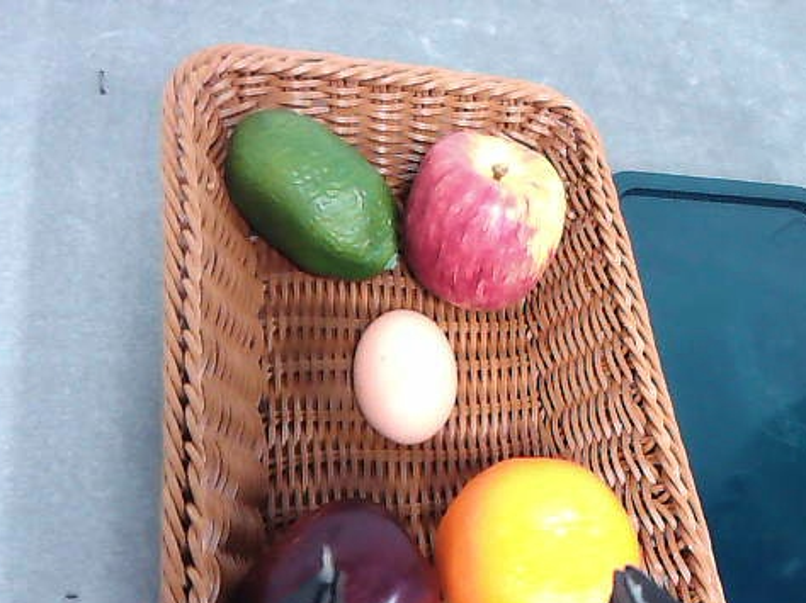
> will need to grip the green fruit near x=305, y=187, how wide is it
approximately 0.054 meters
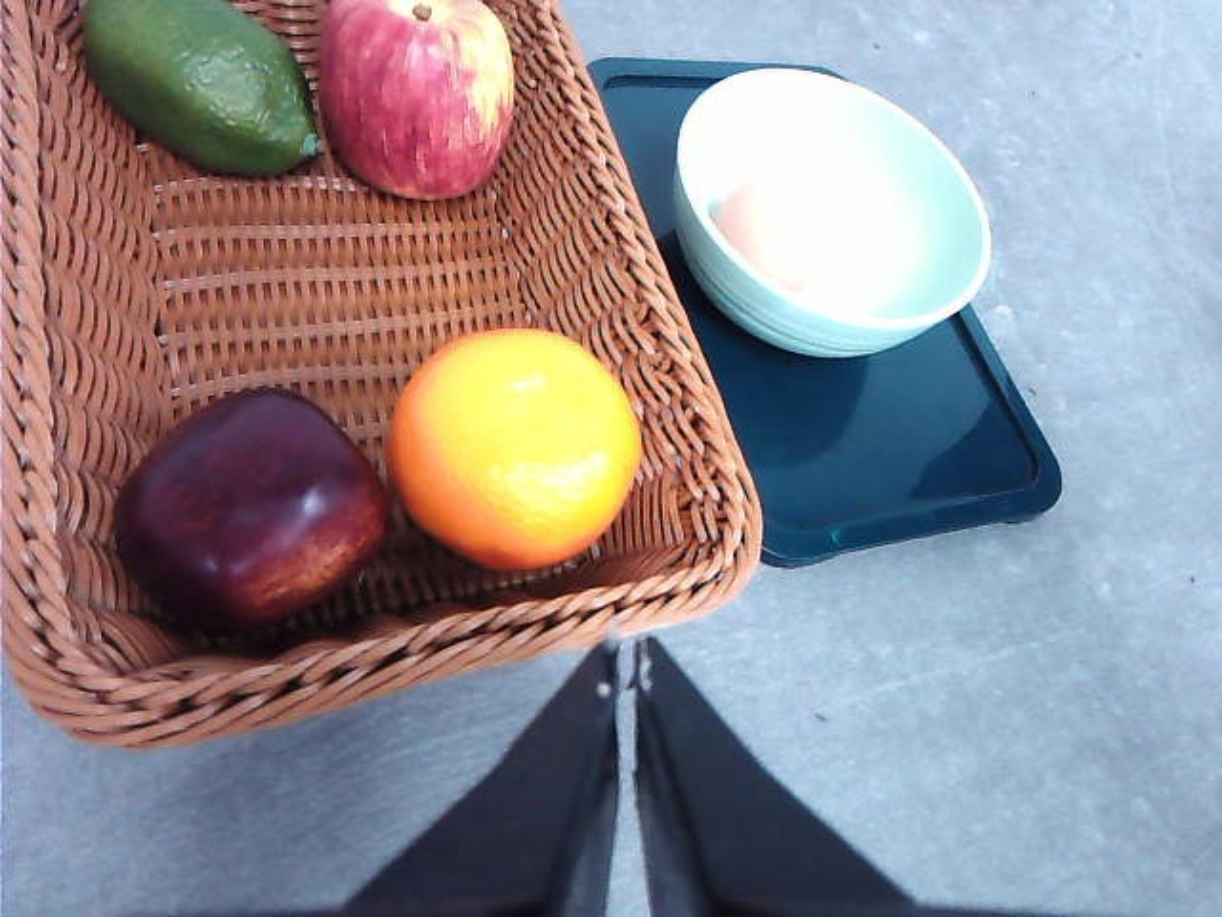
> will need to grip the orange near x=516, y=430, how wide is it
approximately 0.073 meters
